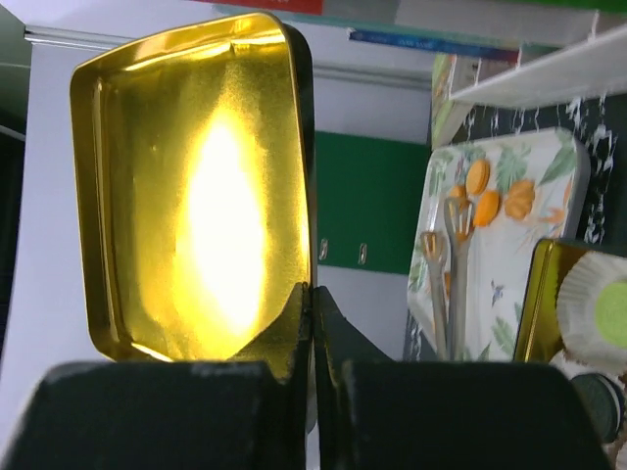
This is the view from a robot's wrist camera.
Input: The spot at (x=5, y=162) and the spot at (x=609, y=215): which one is nearer to the camera?
Output: the spot at (x=609, y=215)
Input: Nearer to camera: the spot at (x=518, y=171), or the spot at (x=208, y=99)?
Output: the spot at (x=208, y=99)
Input: Tell me the distance from the viewpoint to the spot at (x=161, y=214).
Output: approximately 21.4cm
Input: Looking at this photo, what's the depth of the spot at (x=325, y=131)?
Output: approximately 80.7cm
Input: Let me know the depth of the spot at (x=82, y=350).
Output: approximately 82.1cm
